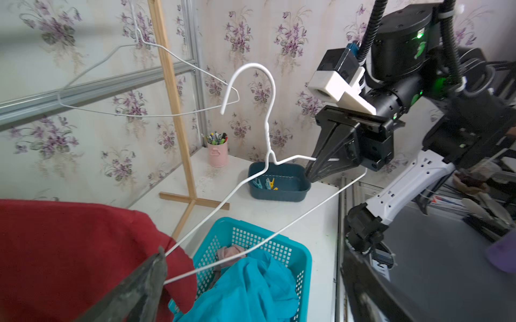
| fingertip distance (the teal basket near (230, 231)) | 44.2 centimetres |
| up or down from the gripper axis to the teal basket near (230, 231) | down |
